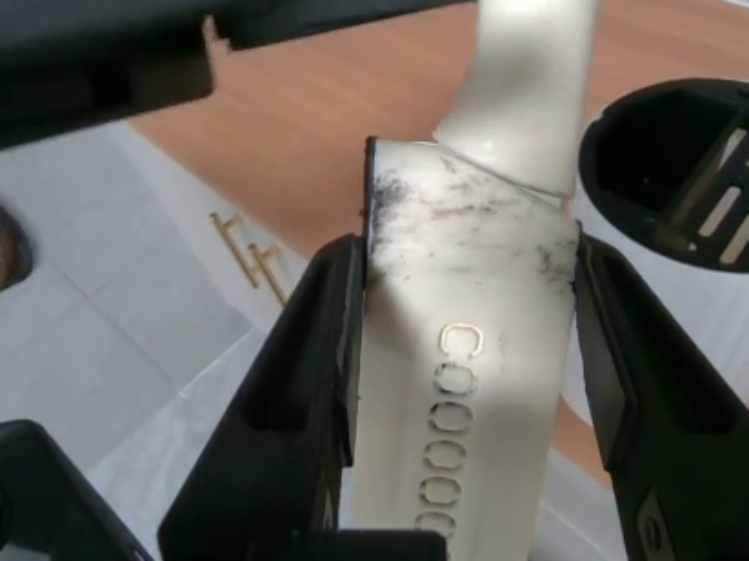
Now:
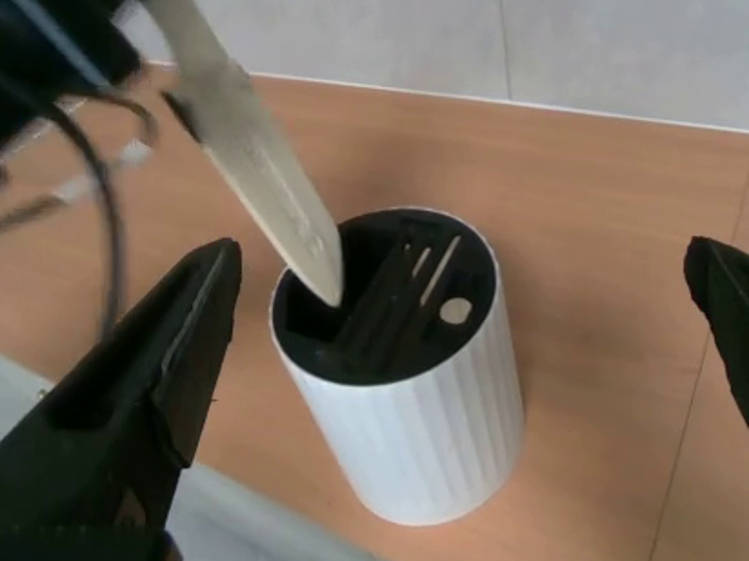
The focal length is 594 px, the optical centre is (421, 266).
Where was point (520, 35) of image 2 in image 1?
out of view
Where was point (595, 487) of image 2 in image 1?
out of view
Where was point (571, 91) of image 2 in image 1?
out of view
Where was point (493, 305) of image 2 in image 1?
out of view
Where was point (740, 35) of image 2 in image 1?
out of view
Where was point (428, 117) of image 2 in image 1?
[664, 11]
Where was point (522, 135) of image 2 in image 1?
out of view
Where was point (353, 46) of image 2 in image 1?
out of view
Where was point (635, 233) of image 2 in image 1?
out of view
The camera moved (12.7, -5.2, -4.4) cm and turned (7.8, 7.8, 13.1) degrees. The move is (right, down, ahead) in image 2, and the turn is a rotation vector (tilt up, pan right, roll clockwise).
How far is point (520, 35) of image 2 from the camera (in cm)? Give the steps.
Same point in image 1: out of view, so can't triangulate
Depth by eye ≈ 76.7 cm
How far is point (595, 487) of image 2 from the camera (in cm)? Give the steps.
Same point in image 1: out of view, so can't triangulate
Depth by eye ≈ 46.2 cm
